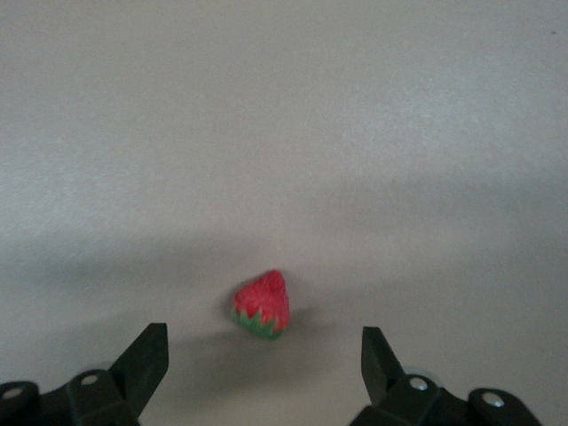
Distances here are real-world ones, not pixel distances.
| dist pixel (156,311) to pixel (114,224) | 55 mm |
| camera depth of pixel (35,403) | 99 mm |
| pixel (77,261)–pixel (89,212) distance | 29 mm |
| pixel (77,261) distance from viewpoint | 193 mm |
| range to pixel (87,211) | 191 mm |
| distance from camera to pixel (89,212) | 191 mm |
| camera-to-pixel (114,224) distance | 193 mm |
